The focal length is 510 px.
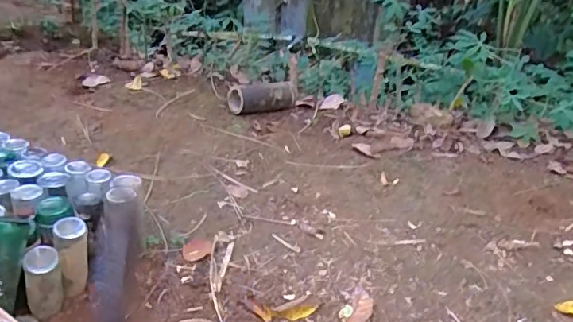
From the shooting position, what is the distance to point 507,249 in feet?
4.32

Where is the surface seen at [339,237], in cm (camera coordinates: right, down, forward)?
(13.5, 19.5, 129.0)

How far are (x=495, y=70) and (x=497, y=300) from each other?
4.766 ft

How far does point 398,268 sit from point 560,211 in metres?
0.60

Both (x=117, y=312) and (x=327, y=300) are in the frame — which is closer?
(x=117, y=312)

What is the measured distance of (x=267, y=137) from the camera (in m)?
1.77

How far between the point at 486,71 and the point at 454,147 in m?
0.61

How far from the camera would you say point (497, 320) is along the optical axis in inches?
43.29

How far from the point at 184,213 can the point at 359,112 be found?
968mm

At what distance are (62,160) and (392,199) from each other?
0.90 m

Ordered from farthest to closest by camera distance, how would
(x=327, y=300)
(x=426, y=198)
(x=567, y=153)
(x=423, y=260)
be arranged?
1. (x=567, y=153)
2. (x=426, y=198)
3. (x=423, y=260)
4. (x=327, y=300)

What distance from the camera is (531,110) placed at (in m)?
2.04

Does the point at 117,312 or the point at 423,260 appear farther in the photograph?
the point at 423,260

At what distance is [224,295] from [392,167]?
0.80 meters

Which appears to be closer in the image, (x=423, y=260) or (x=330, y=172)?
(x=423, y=260)

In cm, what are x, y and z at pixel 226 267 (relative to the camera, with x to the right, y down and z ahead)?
(-13.9, 24.5, 115.1)

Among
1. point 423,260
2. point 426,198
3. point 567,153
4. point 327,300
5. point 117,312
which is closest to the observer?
point 117,312

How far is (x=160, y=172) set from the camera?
4.848 ft

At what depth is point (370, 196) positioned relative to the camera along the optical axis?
1.50m

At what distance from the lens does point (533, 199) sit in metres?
1.53

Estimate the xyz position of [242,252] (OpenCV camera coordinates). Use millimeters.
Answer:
(-105, 220, 1209)

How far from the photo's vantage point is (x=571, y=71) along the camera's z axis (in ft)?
8.07

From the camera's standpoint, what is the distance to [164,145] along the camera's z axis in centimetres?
162.2
